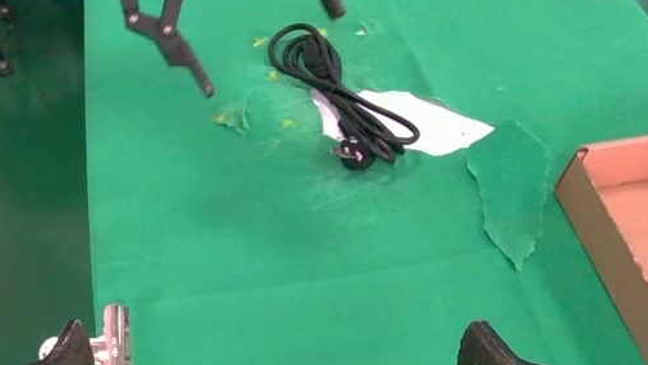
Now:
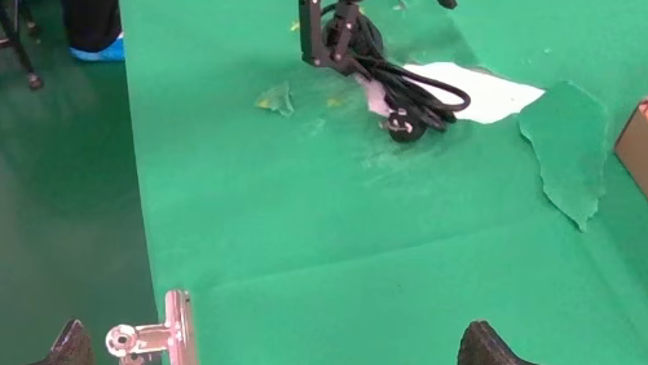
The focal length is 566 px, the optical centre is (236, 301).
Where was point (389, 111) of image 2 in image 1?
[341, 138]
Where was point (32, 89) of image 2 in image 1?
[2, 77]
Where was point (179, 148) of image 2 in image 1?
[131, 158]
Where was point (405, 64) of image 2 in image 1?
[362, 90]
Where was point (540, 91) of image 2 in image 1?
[489, 128]
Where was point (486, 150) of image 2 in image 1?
[433, 183]
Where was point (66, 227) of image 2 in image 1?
[27, 220]
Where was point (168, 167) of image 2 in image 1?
[119, 177]
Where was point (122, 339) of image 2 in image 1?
hidden
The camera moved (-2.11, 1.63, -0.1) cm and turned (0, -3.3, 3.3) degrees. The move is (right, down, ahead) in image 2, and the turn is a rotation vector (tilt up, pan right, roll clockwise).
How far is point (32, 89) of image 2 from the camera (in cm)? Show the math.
In image 1: (2, 77)
Lens distortion: small
Without the rotation = (2, 77) rotated by (0, 3.3, -3.3) degrees = (27, 95)
Shift in y = 95 - 89 = 6 px, too small to triangulate
Depth: about 187.6 cm
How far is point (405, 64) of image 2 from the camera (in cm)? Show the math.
In image 1: (362, 90)
Lens distortion: small
Without the rotation = (362, 90) rotated by (0, 3.3, -3.3) degrees = (384, 79)
Shift in x = 384 - 405 = -21 px
Pixels from centre = 384 - 236 = 148 px
Depth = (focal length * move right - pixels from centre * move ahead) / shift = (566 * (-2.11) - 148 * (-0.1)) / (-21) = (-1194.26 - (-14.8)) / (-21) = -1179.46 / (-21) = 56.2 cm
